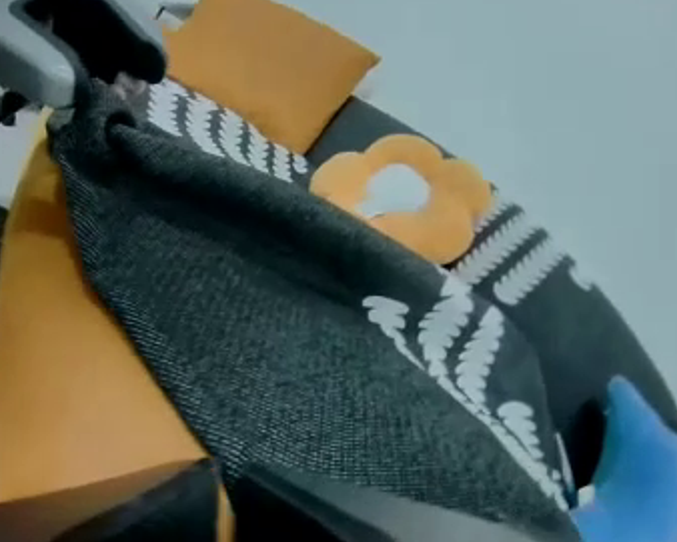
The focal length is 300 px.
How far away does point 229,57 sit from the point where this was shot? A rough figure will do. -> ~68 cm.
Say the depth of point 435,107. A rough figure will do. -> ~72 cm.
what's the gap in depth from point 197,131 to point 445,205
A rough figure will do. -> ~13 cm.
what is distance between point 445,205 and point 393,101
A rough figure will do. -> ~40 cm.
Estimate how far from the lens point 319,79 is. A rough figure will do. -> ~74 cm.
Tell me the distance from the camera to point 393,101. A rough figure will do. -> ~78 cm.
